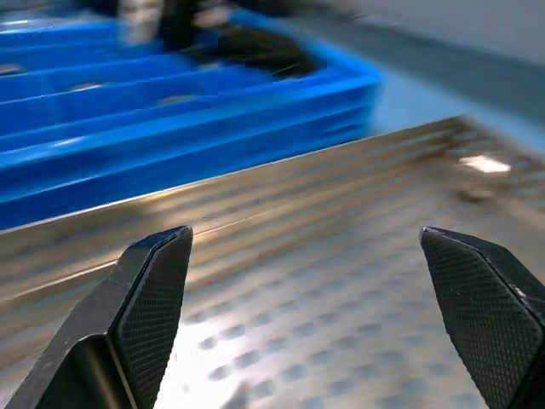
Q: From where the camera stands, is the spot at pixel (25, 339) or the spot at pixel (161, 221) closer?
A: I'd say the spot at pixel (25, 339).
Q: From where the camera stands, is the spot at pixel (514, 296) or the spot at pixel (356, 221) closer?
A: I'd say the spot at pixel (514, 296).
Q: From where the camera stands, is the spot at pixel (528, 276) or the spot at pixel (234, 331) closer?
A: I'd say the spot at pixel (528, 276).
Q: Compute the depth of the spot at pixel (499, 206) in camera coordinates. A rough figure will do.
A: 0.24 meters, roughly.
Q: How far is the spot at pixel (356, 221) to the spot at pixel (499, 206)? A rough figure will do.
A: 0.11 meters
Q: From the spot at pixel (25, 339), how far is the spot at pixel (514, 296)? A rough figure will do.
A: Looks like 0.18 meters.
